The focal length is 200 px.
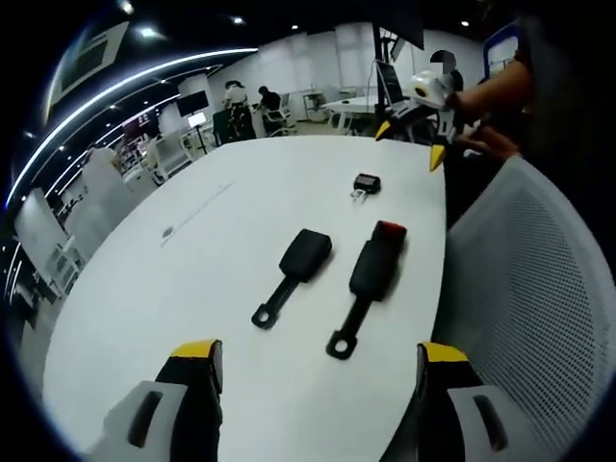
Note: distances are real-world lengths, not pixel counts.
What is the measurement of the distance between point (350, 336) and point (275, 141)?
0.82m

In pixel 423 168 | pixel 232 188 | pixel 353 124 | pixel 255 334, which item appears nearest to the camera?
pixel 255 334

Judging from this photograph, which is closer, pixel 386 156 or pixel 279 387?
pixel 279 387

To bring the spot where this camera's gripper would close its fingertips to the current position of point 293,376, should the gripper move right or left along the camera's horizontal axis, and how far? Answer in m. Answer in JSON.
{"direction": "left", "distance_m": 0.029}

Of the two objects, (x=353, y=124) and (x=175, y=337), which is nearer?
(x=175, y=337)

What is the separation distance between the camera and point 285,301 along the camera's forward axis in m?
0.26

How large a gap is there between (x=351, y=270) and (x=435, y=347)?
191 millimetres

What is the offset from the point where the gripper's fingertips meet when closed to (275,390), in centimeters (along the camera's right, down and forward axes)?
(-4.7, 10.0, 6.1)

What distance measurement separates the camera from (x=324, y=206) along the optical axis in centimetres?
38.5

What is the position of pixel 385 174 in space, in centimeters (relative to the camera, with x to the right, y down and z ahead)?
(16.5, -16.5, 44.7)

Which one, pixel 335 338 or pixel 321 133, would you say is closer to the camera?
pixel 335 338

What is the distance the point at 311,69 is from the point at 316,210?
13.934 ft

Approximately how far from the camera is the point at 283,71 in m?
3.11

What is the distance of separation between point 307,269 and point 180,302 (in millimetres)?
223

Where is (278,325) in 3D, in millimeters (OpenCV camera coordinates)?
(-46, 100, 233)

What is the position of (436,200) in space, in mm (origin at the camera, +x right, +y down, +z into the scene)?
(245, -88, 357)

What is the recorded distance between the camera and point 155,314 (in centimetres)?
25.9

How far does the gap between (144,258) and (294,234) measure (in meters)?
0.39

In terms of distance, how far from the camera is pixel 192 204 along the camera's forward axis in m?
0.50

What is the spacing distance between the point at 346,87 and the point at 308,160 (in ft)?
11.73

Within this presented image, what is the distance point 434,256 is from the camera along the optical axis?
26.8 centimetres

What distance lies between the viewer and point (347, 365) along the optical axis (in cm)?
18.9

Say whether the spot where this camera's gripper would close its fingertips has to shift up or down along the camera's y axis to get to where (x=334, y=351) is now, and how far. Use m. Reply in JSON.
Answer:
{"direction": "down", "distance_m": 0.059}

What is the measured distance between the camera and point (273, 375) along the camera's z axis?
0.19 meters

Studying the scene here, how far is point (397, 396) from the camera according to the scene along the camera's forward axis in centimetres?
15.4

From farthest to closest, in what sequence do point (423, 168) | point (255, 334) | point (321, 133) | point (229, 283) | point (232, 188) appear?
1. point (321, 133)
2. point (232, 188)
3. point (423, 168)
4. point (229, 283)
5. point (255, 334)

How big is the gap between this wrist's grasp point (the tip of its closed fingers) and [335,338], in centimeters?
10.8
